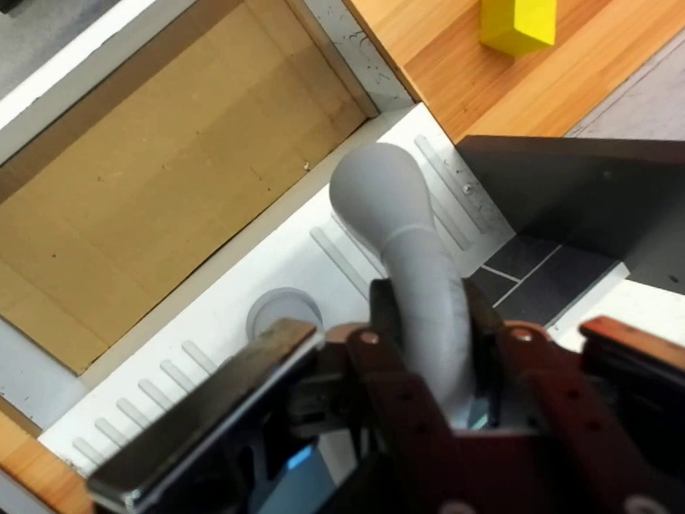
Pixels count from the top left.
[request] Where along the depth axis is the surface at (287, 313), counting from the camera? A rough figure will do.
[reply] 0.34m
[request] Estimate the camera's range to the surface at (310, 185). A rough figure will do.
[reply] 0.38m
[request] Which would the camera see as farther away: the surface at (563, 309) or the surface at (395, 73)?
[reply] the surface at (395, 73)
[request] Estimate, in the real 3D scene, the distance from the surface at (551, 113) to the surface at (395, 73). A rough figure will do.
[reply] 0.11m
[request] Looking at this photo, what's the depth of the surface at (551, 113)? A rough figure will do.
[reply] 0.36m
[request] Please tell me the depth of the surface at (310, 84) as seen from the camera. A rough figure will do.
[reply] 0.41m
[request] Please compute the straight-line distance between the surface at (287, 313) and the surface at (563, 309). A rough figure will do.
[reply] 0.17m
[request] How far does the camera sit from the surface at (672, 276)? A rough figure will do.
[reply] 0.25m
